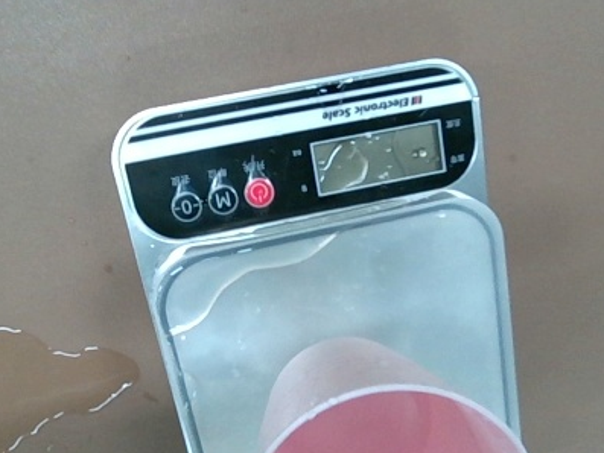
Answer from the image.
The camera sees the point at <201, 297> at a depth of 8.9 inches.
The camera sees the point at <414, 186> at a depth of 9.7 inches.
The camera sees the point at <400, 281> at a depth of 9.4 inches.
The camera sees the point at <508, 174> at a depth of 10.9 inches.
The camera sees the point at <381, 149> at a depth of 9.5 inches.
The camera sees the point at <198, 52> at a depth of 9.6 inches.
